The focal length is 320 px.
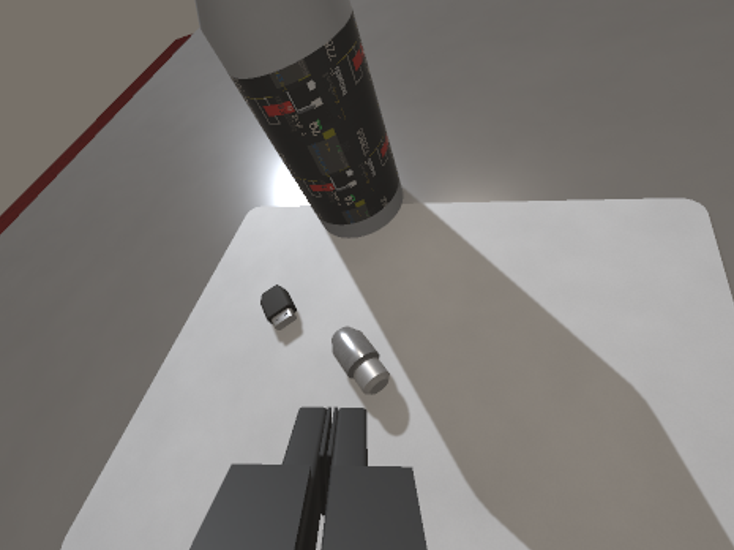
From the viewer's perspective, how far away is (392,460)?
147mm

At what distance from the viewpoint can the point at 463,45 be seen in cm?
32.8

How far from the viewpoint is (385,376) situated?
0.16 meters

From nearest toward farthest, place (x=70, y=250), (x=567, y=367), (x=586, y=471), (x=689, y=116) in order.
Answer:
(x=586, y=471), (x=567, y=367), (x=689, y=116), (x=70, y=250)

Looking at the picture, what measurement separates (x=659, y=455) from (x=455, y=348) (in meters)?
0.08

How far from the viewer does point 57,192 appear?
1.515 feet

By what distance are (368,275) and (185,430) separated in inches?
5.74

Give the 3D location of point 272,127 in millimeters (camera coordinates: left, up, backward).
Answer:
(49, 76, -163)

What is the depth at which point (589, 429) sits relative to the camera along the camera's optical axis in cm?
13.3

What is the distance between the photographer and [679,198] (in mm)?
174

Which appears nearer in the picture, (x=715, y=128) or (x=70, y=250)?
(x=715, y=128)

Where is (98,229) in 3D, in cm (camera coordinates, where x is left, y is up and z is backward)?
(31.0, 5.2, -35.9)

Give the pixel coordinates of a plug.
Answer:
(359, 359)

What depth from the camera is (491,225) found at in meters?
0.20

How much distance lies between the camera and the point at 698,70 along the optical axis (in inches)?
8.60

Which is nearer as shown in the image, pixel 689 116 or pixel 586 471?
pixel 586 471

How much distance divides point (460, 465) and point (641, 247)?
142 mm

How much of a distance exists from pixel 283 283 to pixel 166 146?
343mm

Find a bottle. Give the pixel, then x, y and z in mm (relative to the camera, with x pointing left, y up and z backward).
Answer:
(307, 89), at (27, 84, -144)
